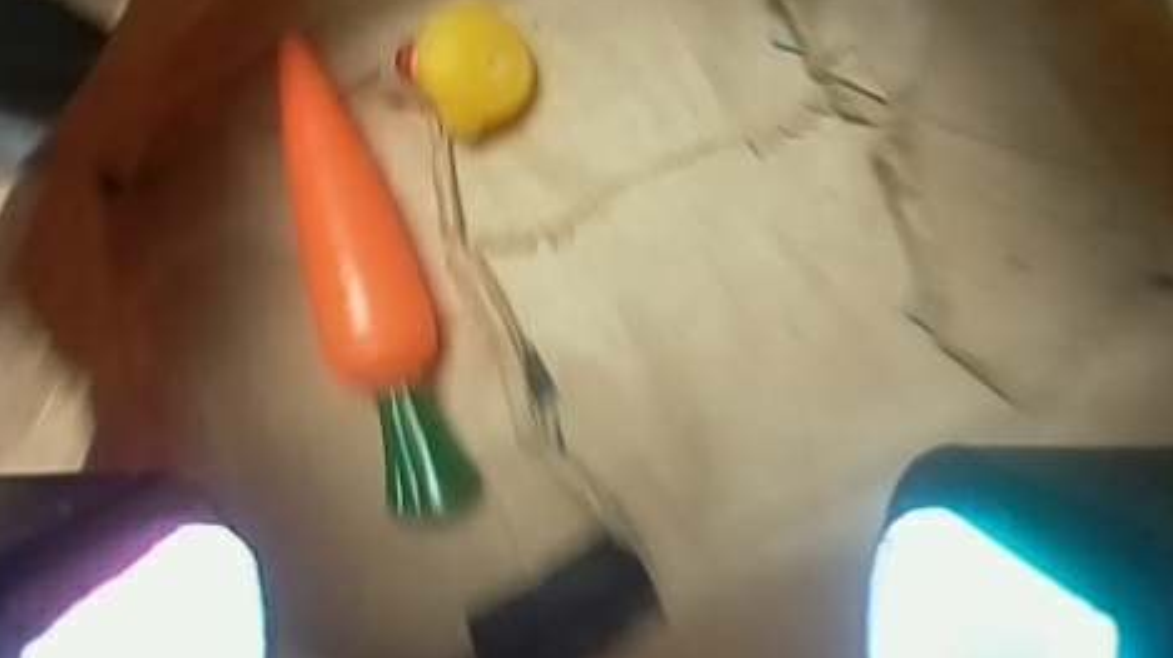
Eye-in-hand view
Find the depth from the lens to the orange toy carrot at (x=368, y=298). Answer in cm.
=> 20.2 centimetres
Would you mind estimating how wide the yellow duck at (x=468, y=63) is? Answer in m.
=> 0.029 metres
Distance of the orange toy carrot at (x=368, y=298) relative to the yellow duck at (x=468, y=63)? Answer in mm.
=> 64 millimetres
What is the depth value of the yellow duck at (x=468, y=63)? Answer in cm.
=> 21.0 centimetres
